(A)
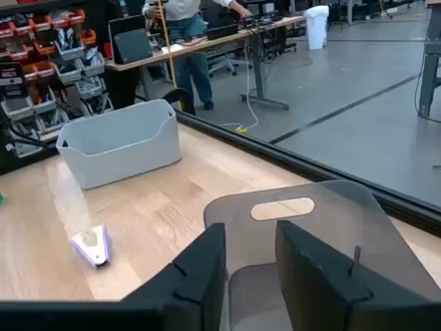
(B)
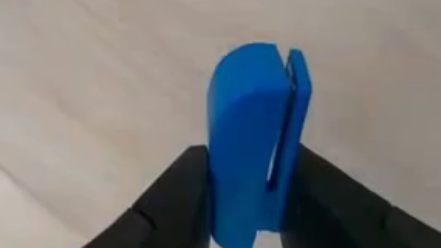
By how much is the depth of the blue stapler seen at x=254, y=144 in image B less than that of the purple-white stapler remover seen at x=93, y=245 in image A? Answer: 28.7cm
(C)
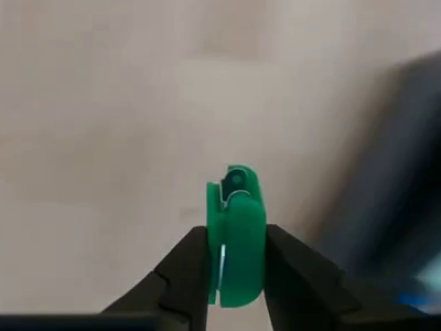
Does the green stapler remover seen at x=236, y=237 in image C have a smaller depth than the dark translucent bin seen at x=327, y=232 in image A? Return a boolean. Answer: true
